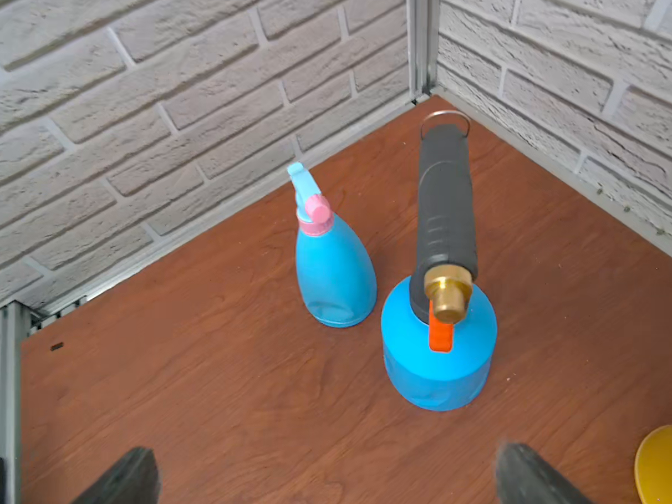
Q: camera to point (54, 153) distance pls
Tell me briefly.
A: 45.0 cm.
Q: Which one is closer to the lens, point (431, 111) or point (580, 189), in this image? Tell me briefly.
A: Point (580, 189) is closer.
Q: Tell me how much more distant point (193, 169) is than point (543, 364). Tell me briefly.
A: That's about 19.4 cm.
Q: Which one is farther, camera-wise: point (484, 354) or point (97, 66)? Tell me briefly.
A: Looks like point (97, 66).
